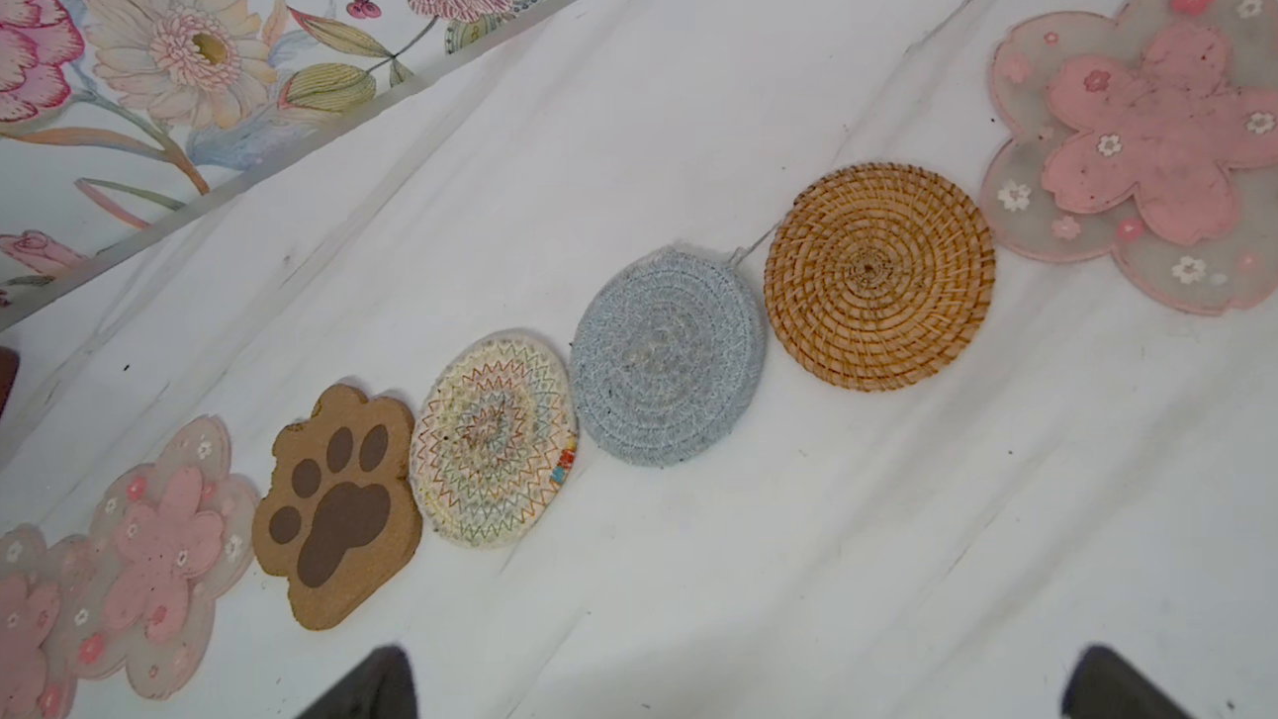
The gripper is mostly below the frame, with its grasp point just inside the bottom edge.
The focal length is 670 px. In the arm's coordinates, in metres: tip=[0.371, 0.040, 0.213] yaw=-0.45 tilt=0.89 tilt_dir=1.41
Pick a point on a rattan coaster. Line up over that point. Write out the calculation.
Rattan coaster: pixel (878, 276)
Spot straight below the gripper: (892, 616)
Offset right in the image ≈ 0.008 m (measured in the arm's xy plane; from this camera angle, the point appears left of the landing spot)
Offset up in the image ≈ 0.137 m
Image right, in the arm's axes = (cos(yaw), sin(yaw)) = (cos(-0.45), sin(-0.45)) = (0.900, -0.435)
Image up, in the arm's axes = (-sin(yaw), cos(yaw)) = (0.435, 0.900)
Move = offset right · image right + offset up · image up = 0.008 · (0.900, -0.435) + 0.137 · (0.435, 0.900) = (0.067, 0.120) m
Goal = tip + move = (0.371, 0.040) + (0.067, 0.120) = (0.438, 0.160) m
Distance to move = √(0.067² + 0.120²) = 0.137 m
Lined up before moving (within 0.02 m)? 0.137 ≥ 0.02, so no
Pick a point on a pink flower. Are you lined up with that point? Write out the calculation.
Pink flower: pixel (1187, 137)
Spot straight below the gripper: (892, 616)
Offset right in the image ≈ 0.144 m
Offset up in the image ≈ 0.178 m
Image right, in the arm's axes = (cos(yaw), sin(yaw)) = (cos(-0.45), sin(-0.45)) = (0.900, -0.435)
Image up, in the arm's axes = (-sin(yaw), cos(yaw)) = (0.435, 0.900)
Move = offset right · image right + offset up · image up = 0.144 · (0.900, -0.435) + 0.178 · (0.435, 0.900) = (0.207, 0.098) m
Goal = tip + move = (0.371, 0.040) + (0.207, 0.098) = (0.578, 0.138) m
Distance to move = √(0.207² + 0.098²) = 0.229 m
Lined up (within 0.02 m)? 0.229 ≥ 0.02, so no
